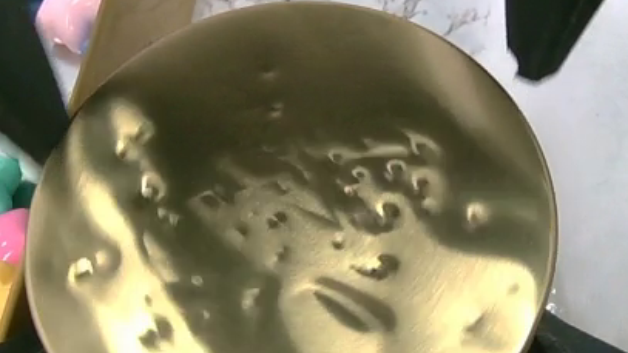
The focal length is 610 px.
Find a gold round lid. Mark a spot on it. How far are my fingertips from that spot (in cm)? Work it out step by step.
Where the fingertips would meet: pixel (317, 291), depth: about 14.9 cm
Gold round lid: pixel (289, 261), depth: about 8.7 cm
Ahead = object depth - fingertip depth = 8.7 - 14.9 = -6.2 cm
Right of the fingertips: about -0.1 cm
Down from the fingertips: about -1.2 cm
Straight-line distance = sqrt(ahead^2 + right^2 + down^2) = sqrt((-6.2)^2 + (-0.1)^2 + (-1.2)^2) = 6.3 cm
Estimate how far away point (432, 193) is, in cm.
9.1
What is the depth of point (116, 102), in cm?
10.0
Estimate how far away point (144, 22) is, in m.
0.156
